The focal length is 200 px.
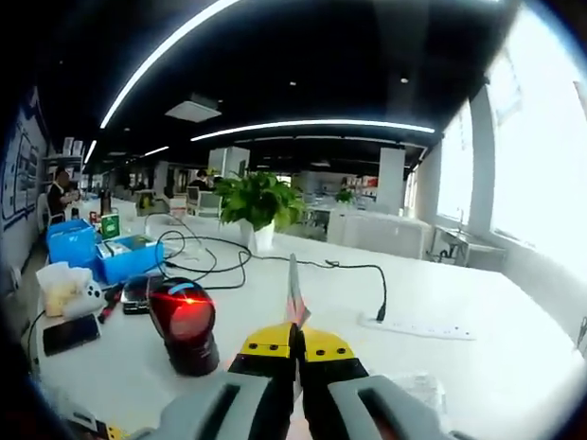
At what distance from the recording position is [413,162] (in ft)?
15.30

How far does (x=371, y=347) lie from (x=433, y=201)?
14.229 ft

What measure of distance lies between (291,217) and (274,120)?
386.0 cm

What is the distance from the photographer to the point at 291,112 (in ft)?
11.68

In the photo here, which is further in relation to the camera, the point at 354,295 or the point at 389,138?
the point at 389,138

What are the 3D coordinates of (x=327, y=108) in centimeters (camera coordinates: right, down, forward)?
(59.3, -208.0, 327.3)

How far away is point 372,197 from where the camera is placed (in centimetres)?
480.5

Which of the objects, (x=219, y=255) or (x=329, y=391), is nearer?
(x=329, y=391)

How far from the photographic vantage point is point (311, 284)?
0.54m

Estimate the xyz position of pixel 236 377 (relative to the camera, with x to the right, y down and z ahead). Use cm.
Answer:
(-2.1, 5.5, 5.2)

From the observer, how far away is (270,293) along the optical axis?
467 mm

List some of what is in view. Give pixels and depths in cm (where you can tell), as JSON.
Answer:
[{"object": "sheet pack", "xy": [293, 289]}, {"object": "barcode scanner", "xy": [185, 328], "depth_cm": 19.2}, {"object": "potted plant", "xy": [256, 205], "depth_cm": 70.8}, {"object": "wide white worktop", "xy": [483, 364]}, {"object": "white power strip", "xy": [417, 326], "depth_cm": 32.7}]

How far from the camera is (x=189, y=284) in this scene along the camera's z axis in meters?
0.21

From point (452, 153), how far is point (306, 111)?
281.9 centimetres

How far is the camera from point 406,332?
31.4cm

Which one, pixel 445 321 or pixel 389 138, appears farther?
pixel 389 138

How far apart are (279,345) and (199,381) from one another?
0.23 metres

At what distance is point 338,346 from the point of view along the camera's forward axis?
0.07m
